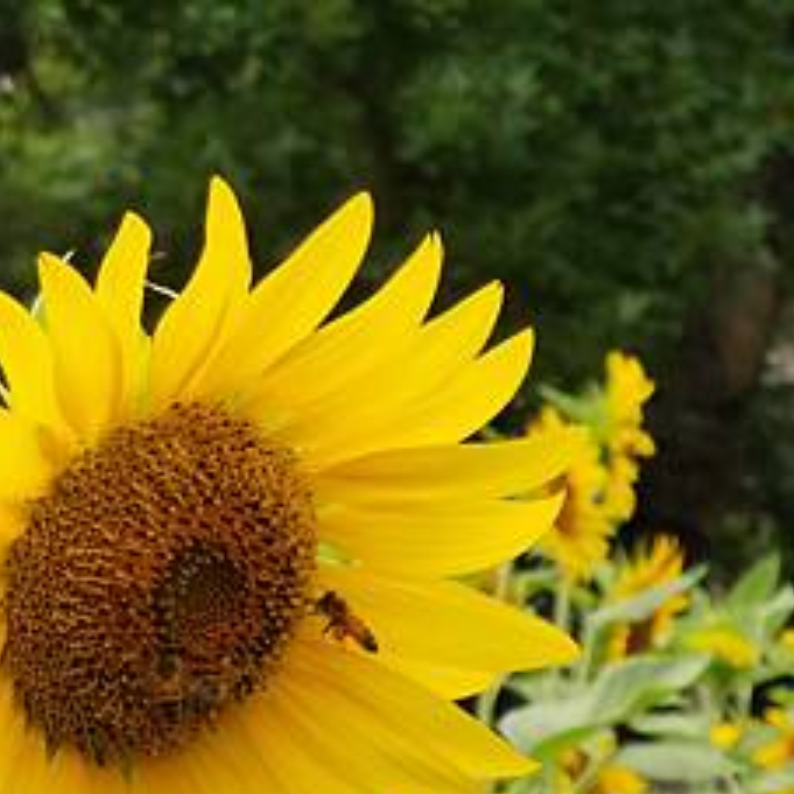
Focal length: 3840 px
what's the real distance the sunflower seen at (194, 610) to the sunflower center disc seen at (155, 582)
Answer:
I get 0.5 inches.
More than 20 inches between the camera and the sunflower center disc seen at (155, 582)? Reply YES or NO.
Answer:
YES.
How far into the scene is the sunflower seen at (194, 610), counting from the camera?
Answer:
32.2 inches.
